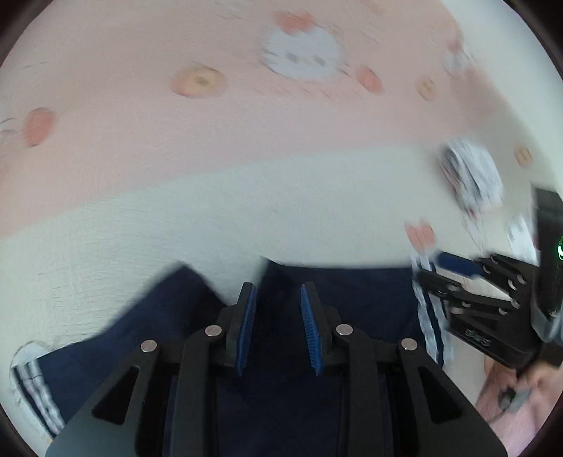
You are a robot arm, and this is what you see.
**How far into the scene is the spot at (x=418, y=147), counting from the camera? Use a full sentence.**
In this image, the depth of the spot at (x=418, y=147) is roughly 12 in.

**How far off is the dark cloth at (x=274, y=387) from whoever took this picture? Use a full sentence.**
Measured from the camera, the dark cloth at (x=274, y=387) is 5 in away.

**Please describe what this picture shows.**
A gripper with two dark fingers is positioned over a dark navy garment with striped edges, which lies on a pale, pink-patterned surface, while another black mechanical device is visible at the right.

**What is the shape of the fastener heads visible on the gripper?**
They are round.

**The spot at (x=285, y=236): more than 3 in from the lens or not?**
yes

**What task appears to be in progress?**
Handling or folding a dark garment.

